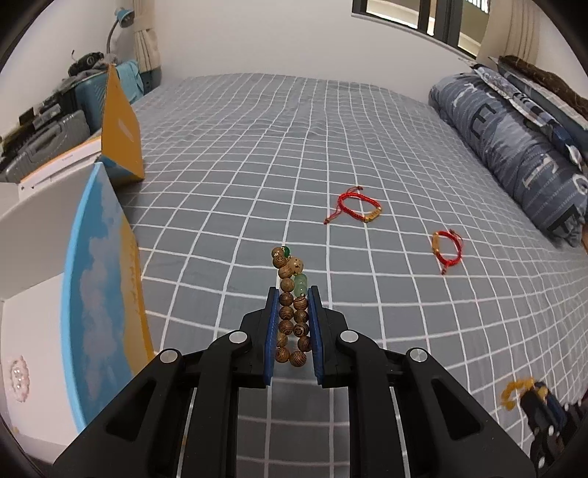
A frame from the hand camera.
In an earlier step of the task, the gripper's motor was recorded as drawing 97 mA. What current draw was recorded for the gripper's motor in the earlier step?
The recorded current draw was 97 mA.

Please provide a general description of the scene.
A black two-fingered gripper is positioned above a bed on which several bracelets rest, including two with red cords and one with brown beads. An open box with a white interior stands on the left, and folded bedding is piled on the right. A pale wall and part of a window are visible in the background.

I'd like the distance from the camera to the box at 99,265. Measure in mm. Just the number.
117

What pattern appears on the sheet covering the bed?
The sheet has a grid pattern of pale lines on a grey background.

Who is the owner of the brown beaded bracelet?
The owner of the brown beaded bracelet cannot be determined from the photo.

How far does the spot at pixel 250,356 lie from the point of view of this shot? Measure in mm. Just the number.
70

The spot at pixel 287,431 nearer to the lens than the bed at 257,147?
Yes

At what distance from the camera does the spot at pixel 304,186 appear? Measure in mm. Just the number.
341

